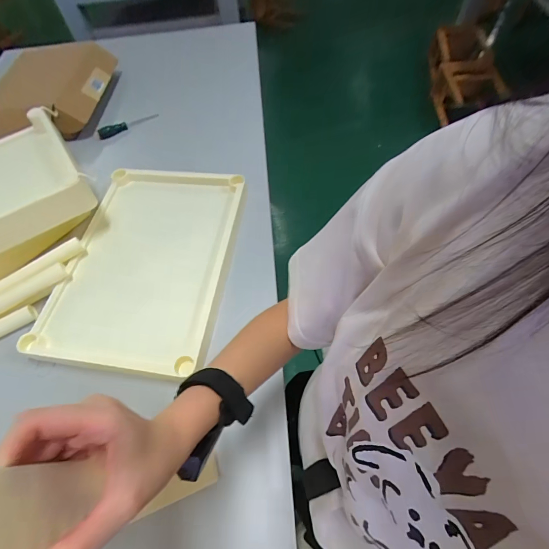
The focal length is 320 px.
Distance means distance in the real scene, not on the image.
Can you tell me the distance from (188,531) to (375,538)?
1.294ft

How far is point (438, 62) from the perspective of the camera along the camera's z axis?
228.6cm

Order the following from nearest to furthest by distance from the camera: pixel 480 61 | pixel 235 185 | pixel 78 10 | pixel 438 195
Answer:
pixel 438 195
pixel 235 185
pixel 78 10
pixel 480 61

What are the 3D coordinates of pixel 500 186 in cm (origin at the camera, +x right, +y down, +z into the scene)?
(10.2, -3.9, 14.9)

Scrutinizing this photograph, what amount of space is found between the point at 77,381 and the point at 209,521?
32.9 cm

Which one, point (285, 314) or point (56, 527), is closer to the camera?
point (56, 527)

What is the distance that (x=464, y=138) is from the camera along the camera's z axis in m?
0.175

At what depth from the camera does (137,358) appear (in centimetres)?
53.9

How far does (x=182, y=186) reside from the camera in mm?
775

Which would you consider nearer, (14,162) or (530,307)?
(530,307)

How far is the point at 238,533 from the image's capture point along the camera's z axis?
0.473m

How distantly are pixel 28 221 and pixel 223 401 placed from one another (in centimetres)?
57.5

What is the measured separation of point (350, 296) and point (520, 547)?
16.5 cm

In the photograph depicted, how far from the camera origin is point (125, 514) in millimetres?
163

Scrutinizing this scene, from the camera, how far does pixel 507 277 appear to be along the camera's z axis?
14.6 cm

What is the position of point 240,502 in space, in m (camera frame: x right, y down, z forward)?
(-0.055, 0.361, 0.491)

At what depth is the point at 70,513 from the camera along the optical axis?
16.8 cm

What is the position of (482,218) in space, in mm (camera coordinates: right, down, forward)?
(97, -26, 155)

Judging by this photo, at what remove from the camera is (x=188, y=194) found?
778mm

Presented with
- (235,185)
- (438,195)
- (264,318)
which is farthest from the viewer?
(235,185)

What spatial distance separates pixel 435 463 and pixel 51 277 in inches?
27.73

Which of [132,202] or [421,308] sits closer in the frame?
[421,308]

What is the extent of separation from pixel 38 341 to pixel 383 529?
0.610 m
